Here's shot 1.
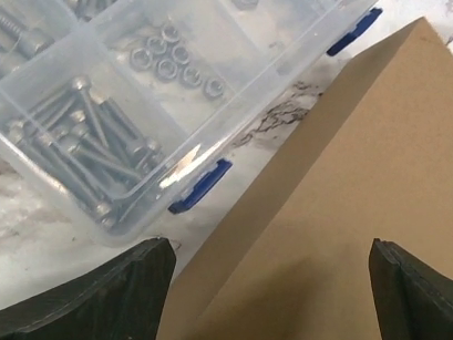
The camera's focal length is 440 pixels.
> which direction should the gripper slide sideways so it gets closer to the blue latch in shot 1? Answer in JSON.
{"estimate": "right"}
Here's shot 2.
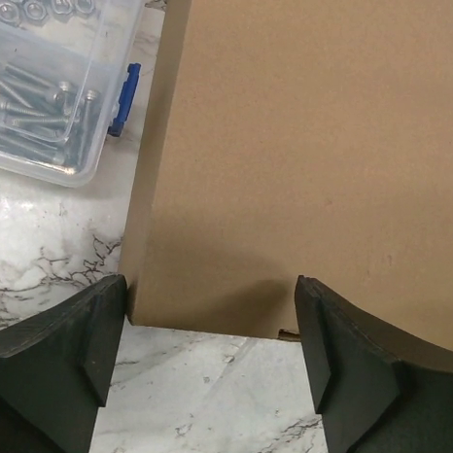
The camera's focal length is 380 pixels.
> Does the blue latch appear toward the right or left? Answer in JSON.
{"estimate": "left"}
